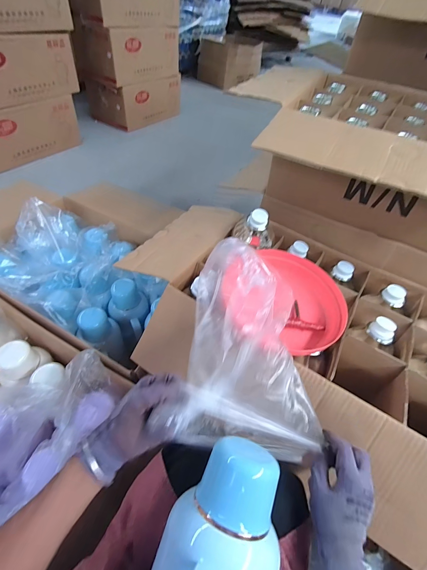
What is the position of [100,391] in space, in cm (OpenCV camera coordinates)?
(-24.0, 22.7, 60.7)

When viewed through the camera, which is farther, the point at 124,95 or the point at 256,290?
the point at 124,95

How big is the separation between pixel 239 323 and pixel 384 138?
0.544 metres

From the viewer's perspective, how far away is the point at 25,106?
5.341 ft

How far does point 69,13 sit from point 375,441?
2302 mm

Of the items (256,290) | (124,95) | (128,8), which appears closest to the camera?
(256,290)

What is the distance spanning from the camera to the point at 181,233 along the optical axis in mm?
752

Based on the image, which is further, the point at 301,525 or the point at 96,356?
the point at 96,356

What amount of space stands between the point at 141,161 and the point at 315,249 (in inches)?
90.05

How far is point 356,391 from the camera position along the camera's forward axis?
23.92 inches

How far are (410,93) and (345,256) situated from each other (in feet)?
1.758

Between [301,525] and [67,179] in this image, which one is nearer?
[301,525]

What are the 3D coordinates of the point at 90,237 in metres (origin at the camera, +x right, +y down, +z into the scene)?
(-0.431, -0.166, 1.004)

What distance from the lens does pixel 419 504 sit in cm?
42.4

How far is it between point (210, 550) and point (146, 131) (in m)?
2.751

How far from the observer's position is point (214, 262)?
493 millimetres

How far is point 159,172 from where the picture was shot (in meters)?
2.703

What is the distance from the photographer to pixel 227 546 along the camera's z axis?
30.4 cm

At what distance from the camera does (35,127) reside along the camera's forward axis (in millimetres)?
1723

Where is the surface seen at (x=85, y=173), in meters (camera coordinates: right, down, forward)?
(-0.971, -0.847, 2.175)

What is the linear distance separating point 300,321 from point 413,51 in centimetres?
92.7

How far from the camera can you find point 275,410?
14.28 inches

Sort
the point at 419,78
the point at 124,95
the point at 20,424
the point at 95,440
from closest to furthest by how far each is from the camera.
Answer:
1. the point at 95,440
2. the point at 20,424
3. the point at 419,78
4. the point at 124,95
